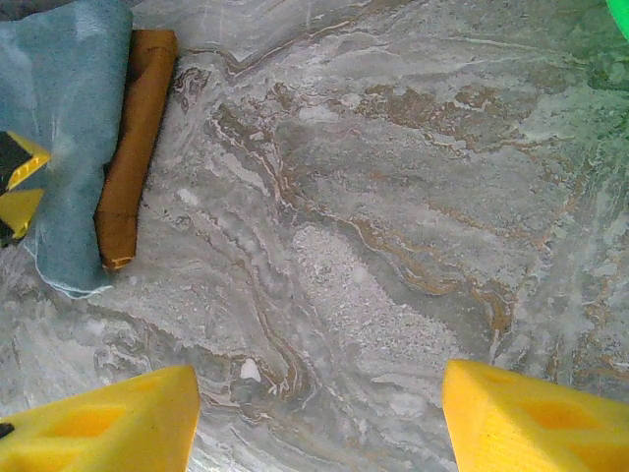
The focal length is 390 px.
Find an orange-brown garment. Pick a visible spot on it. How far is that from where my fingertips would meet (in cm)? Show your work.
Where the fingertips would meet: at (320, 381), depth ≈ 9.3 cm
Orange-brown garment: at (153, 46), depth ≈ 39.3 cm
Forward = object depth − fingertip depth = 39.3 − 9.3 = 30.0 cm
Right of the fingertips ≈ -16.8 cm
Down from the fingertips ≈ -23.1 cm
Total distance = √(forward² + right² + down²) = √(30.0² + (-16.8)² + (-23.1)²) = 41.4 cm
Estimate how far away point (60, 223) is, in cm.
39.1
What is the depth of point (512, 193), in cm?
23.6
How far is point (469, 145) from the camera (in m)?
0.252
